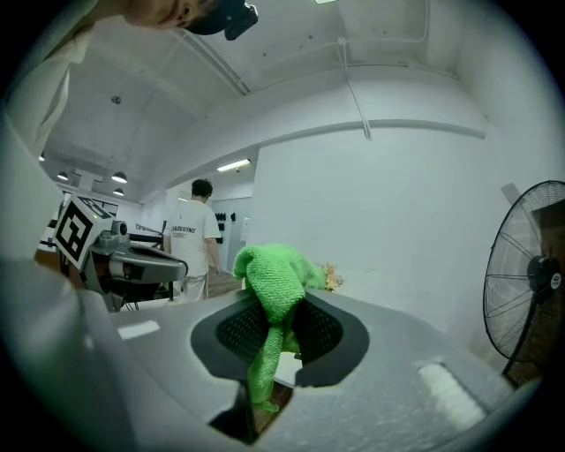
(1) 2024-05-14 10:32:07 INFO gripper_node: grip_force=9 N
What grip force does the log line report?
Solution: The log line reports a grip force of 9 N.
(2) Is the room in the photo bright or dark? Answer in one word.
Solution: Bright
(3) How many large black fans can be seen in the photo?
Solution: Just one
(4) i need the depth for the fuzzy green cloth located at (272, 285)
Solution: 3.0 inches.
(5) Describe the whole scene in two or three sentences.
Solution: A wide-angle view shows a gripper with dark textured fingers holding a fuzzy green cloth in a white-walled room. A person in a white shirt stands with their back to the camera, and another person's face is partly visible at the top left. A large black fan is on the right, and equipment with a black-and-white square marker is on the left.
